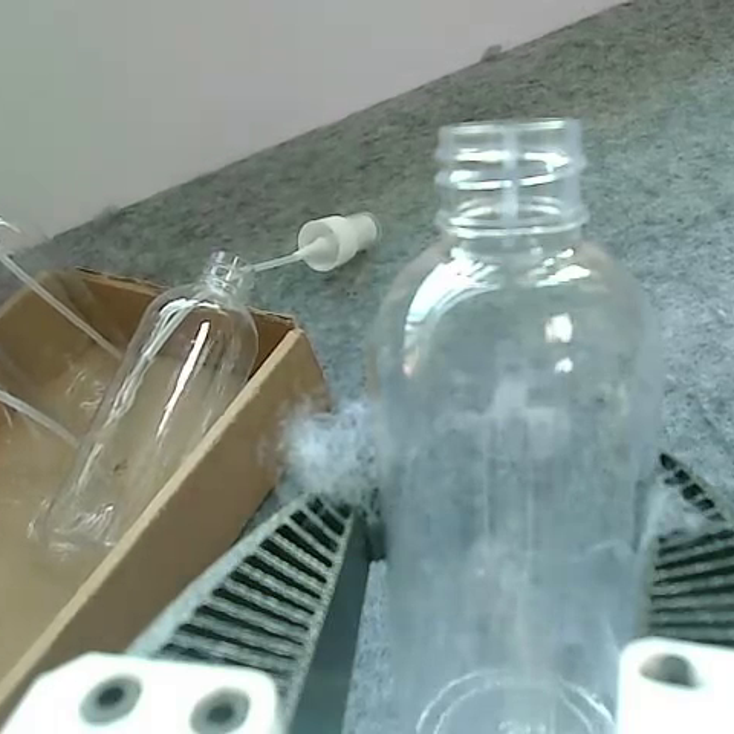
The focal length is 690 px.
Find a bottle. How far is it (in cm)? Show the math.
Location: (191, 352)
Edges: (91, 549), (239, 262)
Span in pixels = √((239 − 91)² + (549 − 262)²) = 323 px
True span ≈ 11.6 cm
Depth = focal length × true span ÷ span in pixels = 690 × 11.6 ÷ 323 = 24.8 cm
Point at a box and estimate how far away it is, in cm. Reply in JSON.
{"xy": [14, 615], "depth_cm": 23.6}
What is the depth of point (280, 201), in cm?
39.0
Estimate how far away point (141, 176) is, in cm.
42.1
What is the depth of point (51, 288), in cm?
27.7
